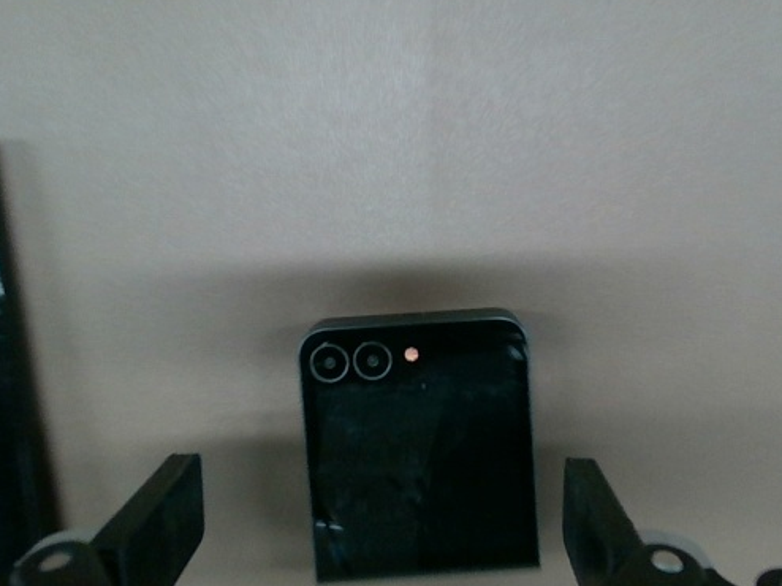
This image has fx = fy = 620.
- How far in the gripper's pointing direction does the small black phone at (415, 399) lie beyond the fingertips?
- 2.1 cm
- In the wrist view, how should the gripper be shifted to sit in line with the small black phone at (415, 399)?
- Right 0.8 cm, then up 1.2 cm
